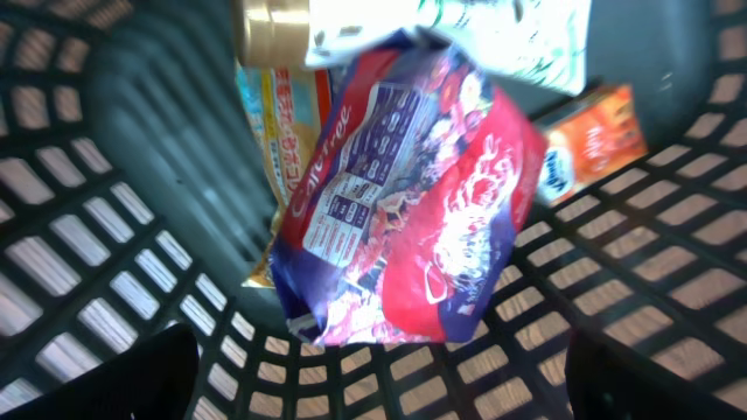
<question>In the camera's picture, would you move the gripper up or down to point at the tan cap?</question>
<answer>up</answer>
<question>Along the approach direction, how far must the gripper still advance to reach the basket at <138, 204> in millimeters? A rough figure will do. Leave out the unit.</question>
<answer>127</answer>
<question>Which one, up or down in the camera frame, makes the tool point straight at the cream snack bag at <284, 93>?</question>
<answer>up</answer>
<question>which way to nudge the arm for the basket, left or right</question>
<answer>left</answer>
<question>Looking down the gripper's axis, how far ahead of the tips is the tan cap in millimeters? A rough figure will do. Leave out the unit.</question>
<answer>105</answer>
<question>Forward distance along the tool axis, fingertips to the cream snack bag at <284, 93> in millimeters? A rough figure will do. Leave out the unit.</question>
<answer>124</answer>
<question>Where is the tan cap left-right relative to the gripper fingers, and how far in millimeters? A rough figure will do. Leave out the unit. Count right as positive.</question>
<answer>-42</answer>
<question>How far across, left or right, is the cream snack bag at <284, 93> from the jaws in millimeters? A rough figure will do. Leave out the unit. Count right as positive.</question>
<answer>-45</answer>
